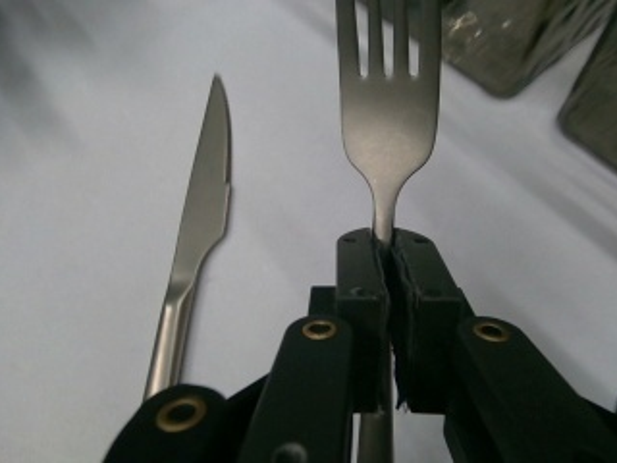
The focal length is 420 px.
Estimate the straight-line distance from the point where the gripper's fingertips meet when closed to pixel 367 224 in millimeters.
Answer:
67

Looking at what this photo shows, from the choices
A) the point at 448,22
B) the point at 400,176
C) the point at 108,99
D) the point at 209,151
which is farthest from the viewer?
the point at 108,99

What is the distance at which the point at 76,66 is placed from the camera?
10.13 inches

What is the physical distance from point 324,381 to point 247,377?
0.11 metres

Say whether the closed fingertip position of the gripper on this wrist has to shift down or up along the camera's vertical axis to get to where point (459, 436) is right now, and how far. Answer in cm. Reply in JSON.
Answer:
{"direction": "down", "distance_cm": 2.6}

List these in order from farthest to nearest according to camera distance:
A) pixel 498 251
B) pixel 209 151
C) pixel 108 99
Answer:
pixel 108 99 > pixel 209 151 > pixel 498 251

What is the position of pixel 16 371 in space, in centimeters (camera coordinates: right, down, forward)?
(-12.1, 5.8, 18.2)

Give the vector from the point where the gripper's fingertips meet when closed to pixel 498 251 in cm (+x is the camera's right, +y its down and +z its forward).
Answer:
(5.8, 0.1, 4.9)

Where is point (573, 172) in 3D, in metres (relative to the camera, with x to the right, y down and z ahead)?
(0.111, -0.025, 0.167)

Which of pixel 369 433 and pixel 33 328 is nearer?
pixel 369 433

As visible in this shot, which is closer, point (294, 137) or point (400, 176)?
point (400, 176)

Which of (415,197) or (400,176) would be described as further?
(415,197)

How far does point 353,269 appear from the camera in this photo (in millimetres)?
83

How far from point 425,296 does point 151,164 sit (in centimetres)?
17.9

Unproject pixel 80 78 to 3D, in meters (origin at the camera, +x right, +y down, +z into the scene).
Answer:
(-0.132, -0.089, 0.252)

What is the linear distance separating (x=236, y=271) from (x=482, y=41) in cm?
14.3

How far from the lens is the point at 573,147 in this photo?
171 millimetres

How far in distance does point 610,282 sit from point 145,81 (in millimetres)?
245

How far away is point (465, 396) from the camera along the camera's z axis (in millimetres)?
63

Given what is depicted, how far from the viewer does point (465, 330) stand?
0.218ft

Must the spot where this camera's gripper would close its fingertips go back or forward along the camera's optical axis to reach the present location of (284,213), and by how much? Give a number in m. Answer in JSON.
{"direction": "forward", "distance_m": 0.076}

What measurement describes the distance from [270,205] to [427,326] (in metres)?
0.13

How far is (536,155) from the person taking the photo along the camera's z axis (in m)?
0.17

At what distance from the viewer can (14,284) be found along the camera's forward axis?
20.1cm

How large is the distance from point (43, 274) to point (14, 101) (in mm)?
121

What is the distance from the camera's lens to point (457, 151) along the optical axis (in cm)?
18.2

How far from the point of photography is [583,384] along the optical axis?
136 mm
